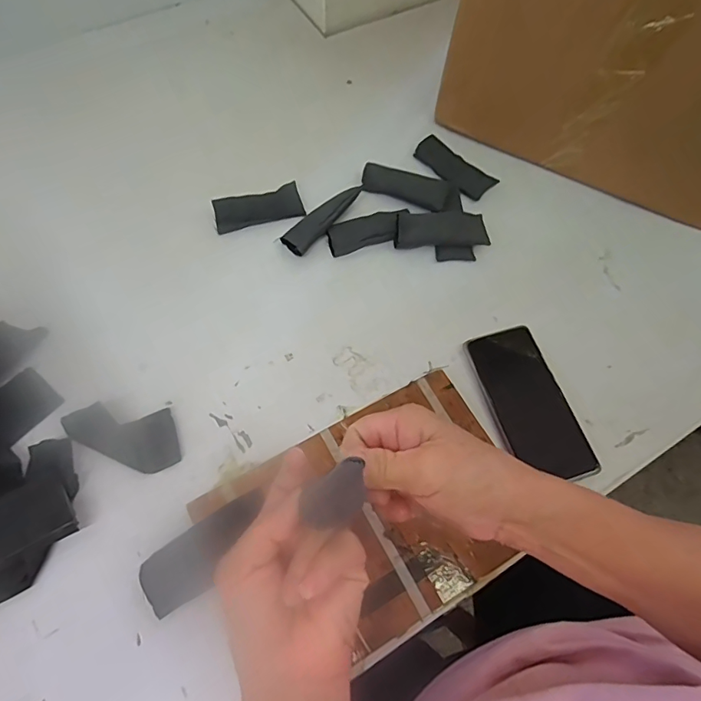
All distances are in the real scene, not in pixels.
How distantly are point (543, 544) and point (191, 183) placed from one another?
1.774 feet

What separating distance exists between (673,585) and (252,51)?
784mm

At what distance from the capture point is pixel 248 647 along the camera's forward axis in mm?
228

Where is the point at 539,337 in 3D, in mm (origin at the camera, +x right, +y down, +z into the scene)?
(197, -13, 502)

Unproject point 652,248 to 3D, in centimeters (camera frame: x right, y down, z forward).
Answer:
(36.1, -12.2, 57.8)

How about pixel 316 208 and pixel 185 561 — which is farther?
pixel 316 208

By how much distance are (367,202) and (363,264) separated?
82 millimetres

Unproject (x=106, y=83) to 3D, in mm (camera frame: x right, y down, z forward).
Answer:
(-349, -382, 683)

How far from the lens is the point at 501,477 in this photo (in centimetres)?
25.7

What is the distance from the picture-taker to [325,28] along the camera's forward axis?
2.331ft

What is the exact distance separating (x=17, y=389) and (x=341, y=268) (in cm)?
34.9

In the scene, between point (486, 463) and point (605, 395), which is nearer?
point (486, 463)

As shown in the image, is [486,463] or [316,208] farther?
[316,208]

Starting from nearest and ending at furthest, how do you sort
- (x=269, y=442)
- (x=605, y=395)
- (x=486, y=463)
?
(x=486, y=463) → (x=269, y=442) → (x=605, y=395)

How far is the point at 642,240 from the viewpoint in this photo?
0.580m

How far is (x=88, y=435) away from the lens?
44.6cm

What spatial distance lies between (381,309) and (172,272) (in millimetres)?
238

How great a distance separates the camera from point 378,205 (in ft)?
1.869

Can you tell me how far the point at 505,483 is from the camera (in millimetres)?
256

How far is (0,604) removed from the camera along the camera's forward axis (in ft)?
1.281

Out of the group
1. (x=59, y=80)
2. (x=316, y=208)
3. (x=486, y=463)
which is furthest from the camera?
(x=59, y=80)

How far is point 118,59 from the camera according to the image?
0.703 meters

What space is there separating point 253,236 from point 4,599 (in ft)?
1.363
